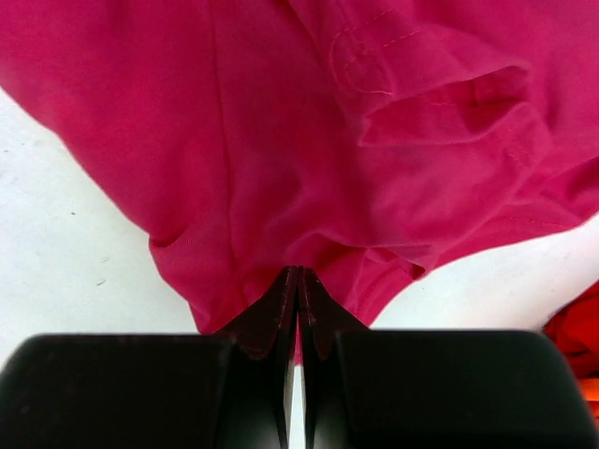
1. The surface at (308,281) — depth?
12.3 cm.
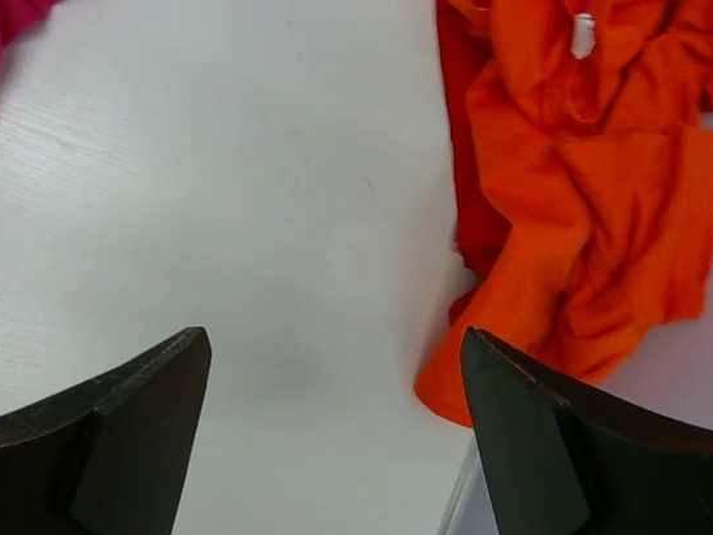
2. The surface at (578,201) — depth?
37.5 cm.
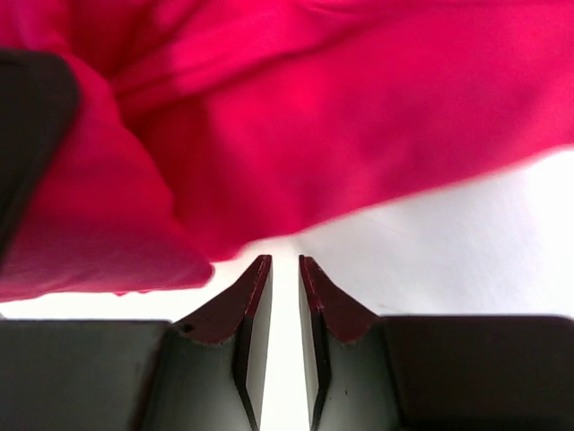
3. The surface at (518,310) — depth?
16.2 cm.
